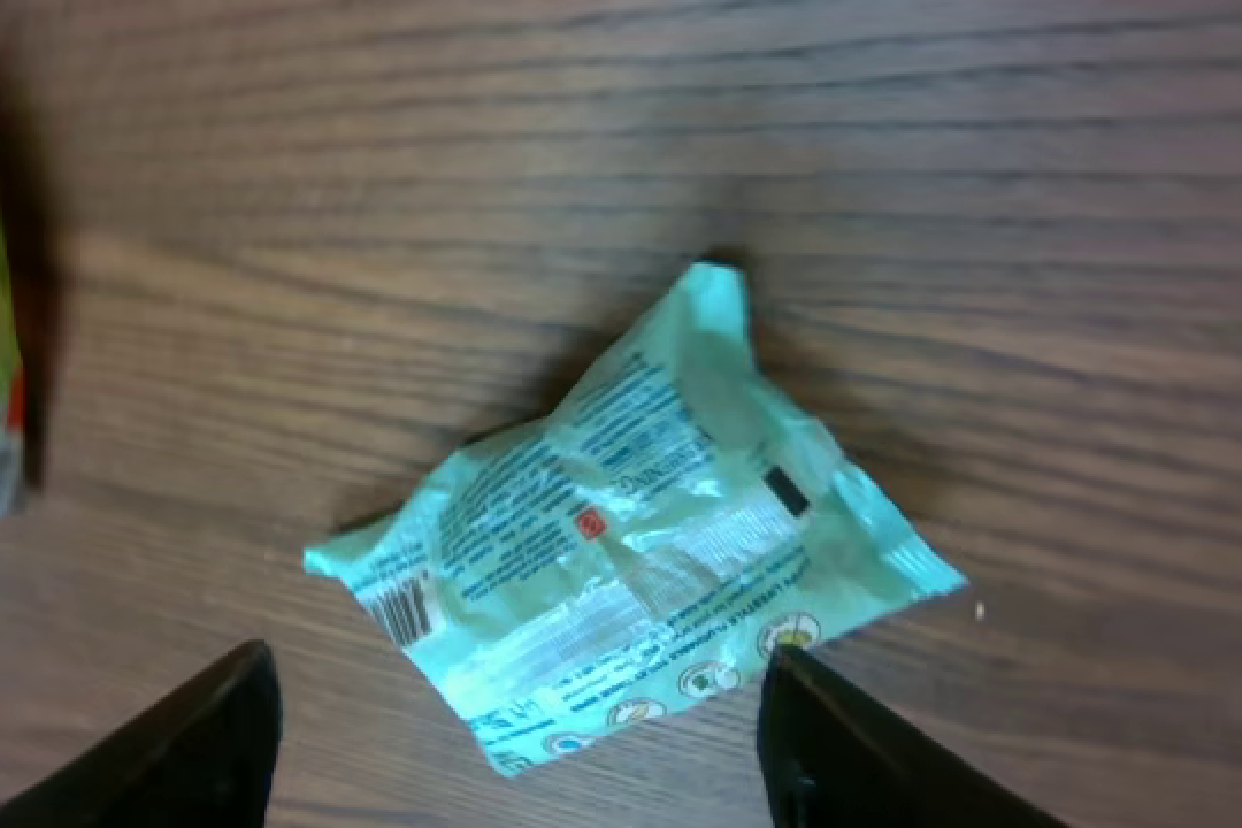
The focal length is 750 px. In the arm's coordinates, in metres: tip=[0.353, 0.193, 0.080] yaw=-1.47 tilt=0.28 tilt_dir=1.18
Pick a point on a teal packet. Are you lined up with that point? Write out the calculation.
Teal packet: pixel (656, 537)
Where the gripper would land: (585, 507)
Gap right in the picture ≈ 0.014 m
Gap up in the picture ≈ -0.004 m
Picture right, in the arm's axes = (cos(yaw), sin(yaw)) = (cos(-1.47), sin(-1.47)) = (0.101, -0.995)
Picture up, in the arm's axes = (-sin(yaw), cos(yaw)) = (0.995, 0.101)
Move = gap right × picture right + gap up × picture up = 0.014 × (0.101, -0.995) + (-0.004) × (0.995, 0.101) = (-0.003, -0.014) m
Goal = tip + move = (0.353, 0.193) + (-0.003, -0.014) = (0.350, 0.179) m
Distance to move = √((-0.003)² + (-0.014)²) = 0.014 m
Lined up (within 0.02 m)? 0.014 < 0.02, so yes
